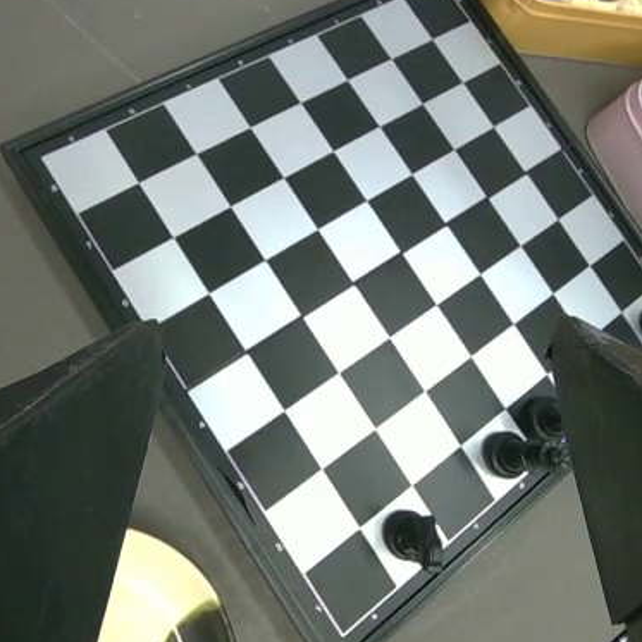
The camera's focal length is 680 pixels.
Given a maximum fingertip travel of 0.33 m, is the board seen at (353, 214) out of reach of the gripper? Write 1 for yes and 0 for no.
Answer: 0
To place the black pawn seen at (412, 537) at the board seen at (353, 214), would a person move it down or up in the picture?
Answer: up
Can you tell if the black pawn is to the left of your hand? Write 1 for yes and 0 for no.
Answer: 0
gripper goes 0.035 m forward, fingertips short of the black pawn? Write 1 for yes and 0 for no.
Answer: 0
